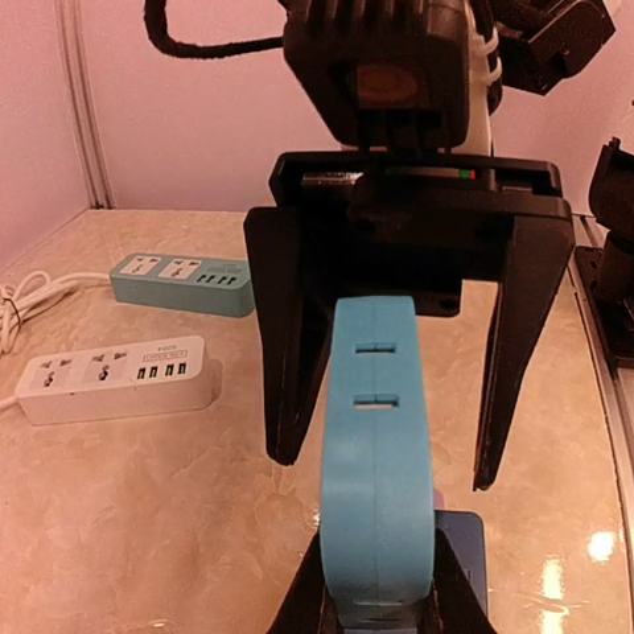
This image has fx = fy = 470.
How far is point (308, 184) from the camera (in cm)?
15.3
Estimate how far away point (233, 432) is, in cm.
30.0
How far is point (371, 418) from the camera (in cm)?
7.0
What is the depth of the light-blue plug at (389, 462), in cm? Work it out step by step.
True size ≈ 1.6 cm
Edge pixels: (322, 462), (431, 462)
Size in pixels = 431 − 322 = 109 px
Depth = focal length × true size / size in pixels = 470 × 1.6 / 109 = 6.9 cm
